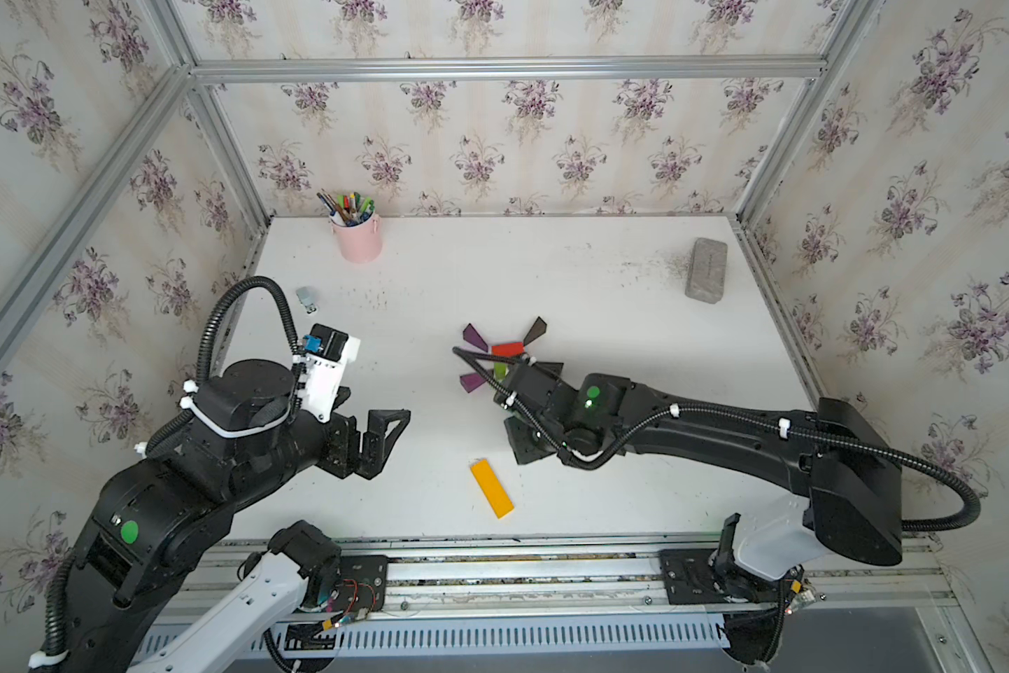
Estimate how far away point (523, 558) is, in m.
0.78
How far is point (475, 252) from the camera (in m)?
1.15
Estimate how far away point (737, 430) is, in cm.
47.7
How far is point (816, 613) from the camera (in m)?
0.72
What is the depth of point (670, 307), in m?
1.09
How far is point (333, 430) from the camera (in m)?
0.51
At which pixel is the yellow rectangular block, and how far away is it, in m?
(498, 501), 0.820 m
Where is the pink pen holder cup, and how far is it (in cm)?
(358, 249), 112.9 cm
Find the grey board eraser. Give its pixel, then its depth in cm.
(707, 262), 110.4 cm
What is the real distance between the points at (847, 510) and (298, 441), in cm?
47.7
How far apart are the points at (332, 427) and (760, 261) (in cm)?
107.2
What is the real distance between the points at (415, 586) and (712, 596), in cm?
42.8
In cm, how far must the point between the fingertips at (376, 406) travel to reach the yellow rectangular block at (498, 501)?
32.9
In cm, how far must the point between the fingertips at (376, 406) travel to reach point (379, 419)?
10.3
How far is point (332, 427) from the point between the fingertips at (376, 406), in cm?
10.4
